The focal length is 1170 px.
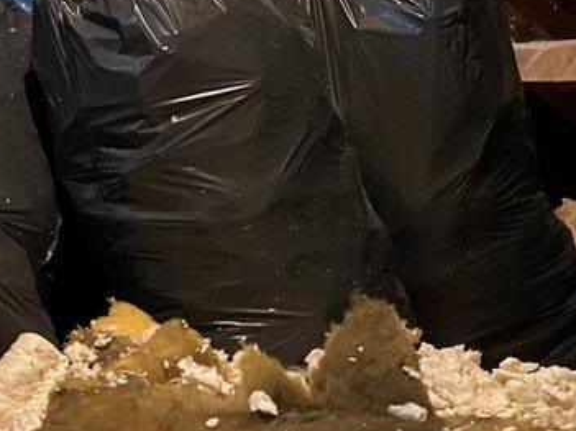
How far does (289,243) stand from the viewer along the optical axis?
61.1 inches

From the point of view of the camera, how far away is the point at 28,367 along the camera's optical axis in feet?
4.43

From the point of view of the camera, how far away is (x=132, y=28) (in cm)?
154

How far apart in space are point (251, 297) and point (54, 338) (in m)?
0.27

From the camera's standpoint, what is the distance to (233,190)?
1529 millimetres

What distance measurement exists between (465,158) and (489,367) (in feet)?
1.07

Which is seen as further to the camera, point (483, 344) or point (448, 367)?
point (483, 344)

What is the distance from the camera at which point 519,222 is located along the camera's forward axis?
72.3 inches

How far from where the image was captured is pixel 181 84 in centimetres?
153

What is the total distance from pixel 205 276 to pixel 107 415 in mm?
394

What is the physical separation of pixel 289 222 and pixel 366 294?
154 mm

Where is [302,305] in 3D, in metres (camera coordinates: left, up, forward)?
(-0.02, -0.12, 1.55)

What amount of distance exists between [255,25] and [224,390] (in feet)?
1.80

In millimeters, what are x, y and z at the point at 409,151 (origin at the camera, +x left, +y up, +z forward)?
(-170, 91, 1730)

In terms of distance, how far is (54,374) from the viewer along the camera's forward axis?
1.36 m

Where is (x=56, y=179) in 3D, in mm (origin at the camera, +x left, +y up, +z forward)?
(329, 52, 1645)

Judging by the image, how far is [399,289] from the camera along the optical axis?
1696mm

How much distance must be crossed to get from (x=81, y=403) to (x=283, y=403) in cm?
21

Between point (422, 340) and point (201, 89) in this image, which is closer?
point (201, 89)

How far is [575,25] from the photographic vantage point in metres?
2.81
